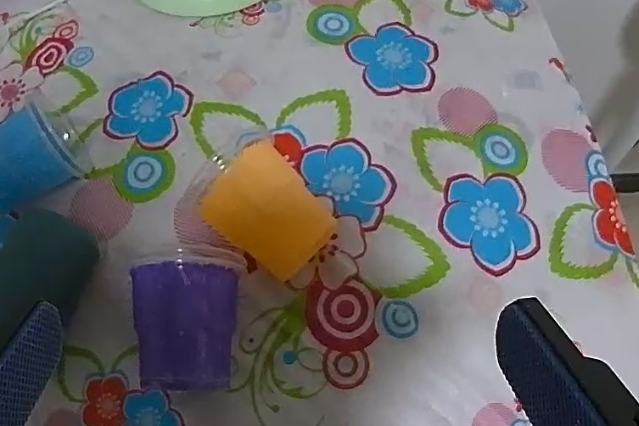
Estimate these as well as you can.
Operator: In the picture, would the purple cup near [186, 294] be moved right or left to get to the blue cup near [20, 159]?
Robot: left
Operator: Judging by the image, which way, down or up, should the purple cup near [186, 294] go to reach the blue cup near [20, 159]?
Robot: up
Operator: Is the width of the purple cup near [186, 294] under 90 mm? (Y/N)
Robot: Y
